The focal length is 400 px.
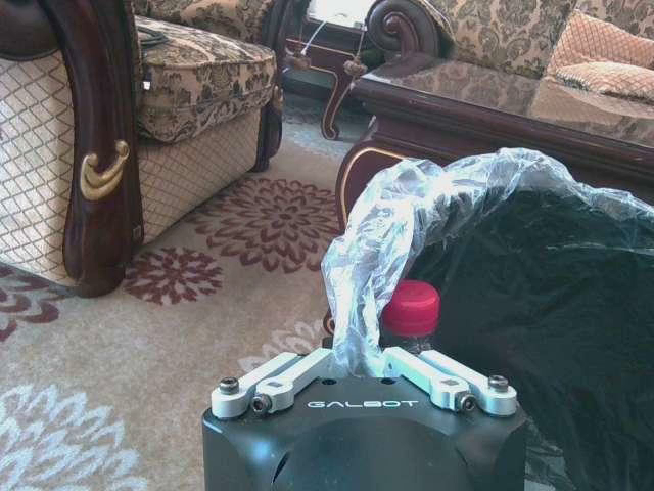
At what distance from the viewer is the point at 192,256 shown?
3.290 feet

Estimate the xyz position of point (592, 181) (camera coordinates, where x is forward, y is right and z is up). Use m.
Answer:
(0.580, 0.383, 0.101)

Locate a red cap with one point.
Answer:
(409, 308)

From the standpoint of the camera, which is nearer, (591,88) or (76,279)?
(76,279)

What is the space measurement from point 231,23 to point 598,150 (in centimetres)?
102.5

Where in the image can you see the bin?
(552, 308)

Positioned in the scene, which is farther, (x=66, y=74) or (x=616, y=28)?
(x=616, y=28)

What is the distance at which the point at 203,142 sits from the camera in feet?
3.373

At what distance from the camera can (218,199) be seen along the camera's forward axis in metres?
1.269

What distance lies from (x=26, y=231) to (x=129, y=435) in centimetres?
39.3

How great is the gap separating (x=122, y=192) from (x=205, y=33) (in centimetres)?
55.0

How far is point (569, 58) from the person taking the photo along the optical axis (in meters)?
1.885

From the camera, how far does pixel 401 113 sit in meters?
0.587

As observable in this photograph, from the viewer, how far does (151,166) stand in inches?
33.56

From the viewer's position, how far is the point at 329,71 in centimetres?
184.1

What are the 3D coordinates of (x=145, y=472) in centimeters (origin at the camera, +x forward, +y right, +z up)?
(56.0, -25.7, -31.0)

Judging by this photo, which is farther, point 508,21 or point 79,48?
point 508,21

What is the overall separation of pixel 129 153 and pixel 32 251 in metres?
0.238

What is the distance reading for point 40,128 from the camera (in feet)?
2.063
